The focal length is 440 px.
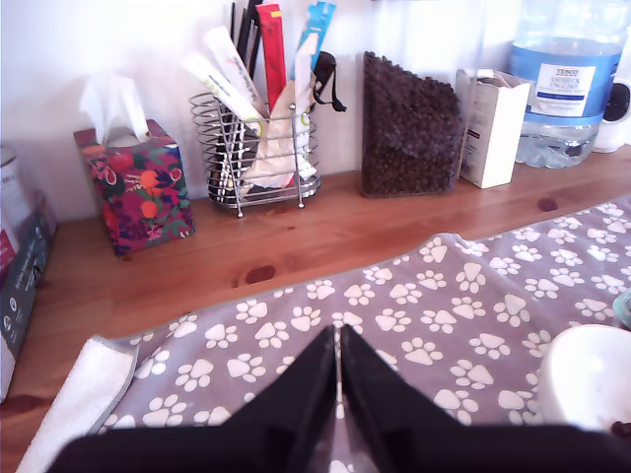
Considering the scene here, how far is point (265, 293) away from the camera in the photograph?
0.464 m

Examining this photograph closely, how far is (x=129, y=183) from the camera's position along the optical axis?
19.63 inches

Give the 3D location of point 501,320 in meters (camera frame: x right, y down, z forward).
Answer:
(0.169, 0.074, 0.423)

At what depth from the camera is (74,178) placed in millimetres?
589

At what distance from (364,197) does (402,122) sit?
0.121 m

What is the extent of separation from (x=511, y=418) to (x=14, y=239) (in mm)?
500

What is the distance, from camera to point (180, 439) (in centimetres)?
5.7

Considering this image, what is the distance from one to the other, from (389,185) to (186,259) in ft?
0.979

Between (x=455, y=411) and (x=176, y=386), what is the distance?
221 mm

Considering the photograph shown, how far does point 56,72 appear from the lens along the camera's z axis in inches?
20.44

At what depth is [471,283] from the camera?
46.1 centimetres

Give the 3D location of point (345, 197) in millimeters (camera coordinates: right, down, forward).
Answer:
(34, -65, 654)

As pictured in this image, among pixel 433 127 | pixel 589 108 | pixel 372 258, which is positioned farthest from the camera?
pixel 589 108

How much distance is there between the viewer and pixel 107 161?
1.563ft

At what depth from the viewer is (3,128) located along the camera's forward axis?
0.530 metres

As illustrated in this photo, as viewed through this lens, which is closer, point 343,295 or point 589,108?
point 343,295

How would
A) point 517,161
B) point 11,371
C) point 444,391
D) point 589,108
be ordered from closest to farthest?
point 444,391 → point 11,371 → point 589,108 → point 517,161

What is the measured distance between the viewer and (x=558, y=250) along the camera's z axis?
1.699 feet

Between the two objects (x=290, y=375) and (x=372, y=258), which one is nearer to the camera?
(x=290, y=375)

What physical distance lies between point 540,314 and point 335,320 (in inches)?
7.31

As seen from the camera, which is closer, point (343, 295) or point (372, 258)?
point (343, 295)

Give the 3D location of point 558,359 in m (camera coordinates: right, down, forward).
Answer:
(0.138, 0.068, 0.262)
